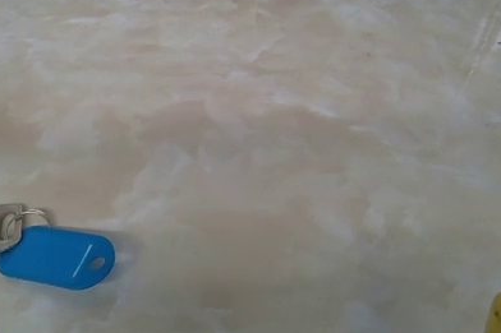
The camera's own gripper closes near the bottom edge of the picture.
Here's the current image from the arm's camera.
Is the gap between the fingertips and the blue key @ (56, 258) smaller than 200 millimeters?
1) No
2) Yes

2

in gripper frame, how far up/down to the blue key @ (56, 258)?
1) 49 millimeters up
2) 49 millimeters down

2

